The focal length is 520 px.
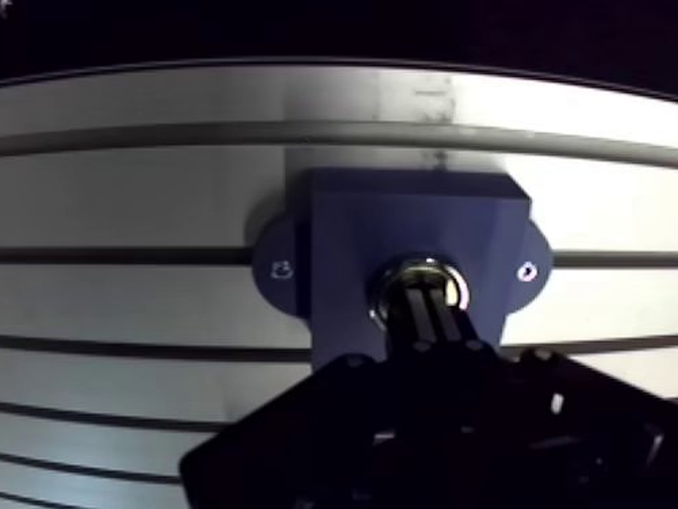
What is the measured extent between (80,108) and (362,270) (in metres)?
0.119

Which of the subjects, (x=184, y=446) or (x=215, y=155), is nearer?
(x=215, y=155)

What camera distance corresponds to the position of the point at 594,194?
0.194 meters

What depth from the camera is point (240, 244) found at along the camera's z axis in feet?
0.653

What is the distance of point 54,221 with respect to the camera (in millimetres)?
190

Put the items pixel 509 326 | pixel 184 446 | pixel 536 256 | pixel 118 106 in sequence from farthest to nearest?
pixel 184 446 → pixel 509 326 → pixel 536 256 → pixel 118 106

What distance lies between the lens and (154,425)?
9.88 inches

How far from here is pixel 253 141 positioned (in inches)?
7.20

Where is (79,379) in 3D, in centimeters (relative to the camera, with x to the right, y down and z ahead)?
(-13.0, 6.3, 23.2)

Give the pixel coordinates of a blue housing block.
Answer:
(417, 217)

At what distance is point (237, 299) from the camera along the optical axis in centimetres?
21.2

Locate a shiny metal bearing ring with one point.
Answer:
(399,275)

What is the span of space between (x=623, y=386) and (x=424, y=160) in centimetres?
10.6

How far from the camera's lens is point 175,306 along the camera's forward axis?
0.696 ft

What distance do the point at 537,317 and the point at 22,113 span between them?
23.3 cm

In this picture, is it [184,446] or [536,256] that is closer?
[536,256]

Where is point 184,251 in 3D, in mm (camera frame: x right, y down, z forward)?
(-63, -1, 205)

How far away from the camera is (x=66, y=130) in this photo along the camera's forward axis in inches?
7.01

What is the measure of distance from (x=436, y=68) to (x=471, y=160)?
37 millimetres
